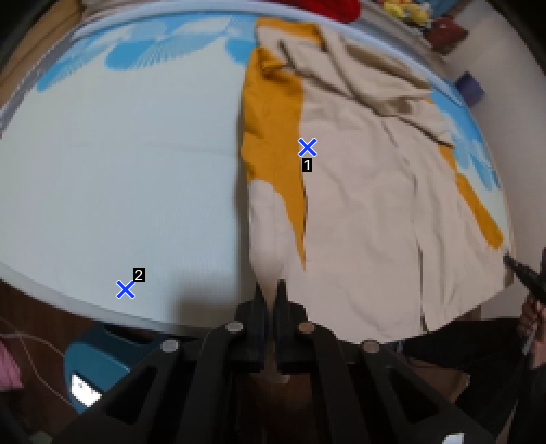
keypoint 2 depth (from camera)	170 millimetres
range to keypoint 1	250 millimetres
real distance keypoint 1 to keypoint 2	267 millimetres
